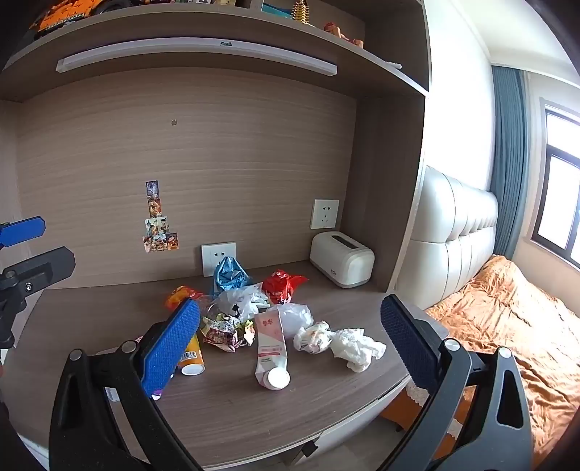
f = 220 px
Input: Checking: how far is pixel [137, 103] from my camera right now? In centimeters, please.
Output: 30.8 cm
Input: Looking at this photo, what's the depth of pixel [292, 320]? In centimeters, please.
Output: 35.8 cm
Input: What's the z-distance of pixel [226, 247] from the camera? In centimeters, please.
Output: 51.9 cm
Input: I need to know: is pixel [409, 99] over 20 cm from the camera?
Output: yep
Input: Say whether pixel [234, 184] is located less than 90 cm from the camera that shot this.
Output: yep
